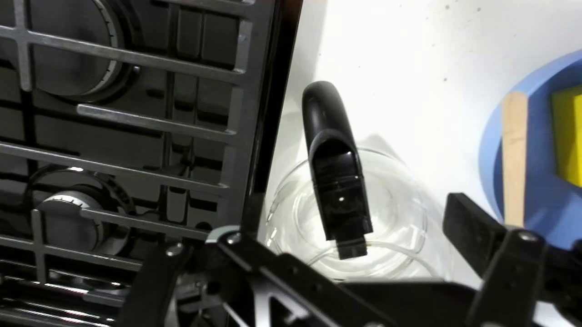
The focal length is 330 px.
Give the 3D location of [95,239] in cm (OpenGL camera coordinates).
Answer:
(-22.0, -8.3, -37.2)

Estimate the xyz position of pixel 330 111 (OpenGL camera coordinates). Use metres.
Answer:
(0.022, 0.033, -0.201)

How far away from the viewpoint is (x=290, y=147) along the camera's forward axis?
33.0cm

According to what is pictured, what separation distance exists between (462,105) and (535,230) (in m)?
0.14

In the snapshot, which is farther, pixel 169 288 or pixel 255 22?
pixel 255 22

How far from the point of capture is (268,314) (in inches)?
3.90

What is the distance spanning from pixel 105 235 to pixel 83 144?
4.14 inches

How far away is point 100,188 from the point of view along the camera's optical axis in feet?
1.26

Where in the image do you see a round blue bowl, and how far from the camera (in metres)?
(492, 141), 0.258 metres

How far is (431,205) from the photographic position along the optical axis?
33.4cm

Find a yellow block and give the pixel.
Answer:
(570, 136)

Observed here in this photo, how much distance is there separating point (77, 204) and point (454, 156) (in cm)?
38.9

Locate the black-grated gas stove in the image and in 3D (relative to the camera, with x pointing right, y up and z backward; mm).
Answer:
(136, 172), at (-143, -6, -304)

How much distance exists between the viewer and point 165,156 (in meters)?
0.35

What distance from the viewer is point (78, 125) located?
1.150ft

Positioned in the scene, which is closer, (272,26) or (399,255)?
(272,26)

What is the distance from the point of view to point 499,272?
0.294 feet

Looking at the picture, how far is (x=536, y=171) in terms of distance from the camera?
307 millimetres

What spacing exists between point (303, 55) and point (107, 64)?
0.599ft

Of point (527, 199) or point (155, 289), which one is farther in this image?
point (527, 199)

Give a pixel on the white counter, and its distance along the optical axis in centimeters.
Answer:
(386, 90), 30.2 centimeters
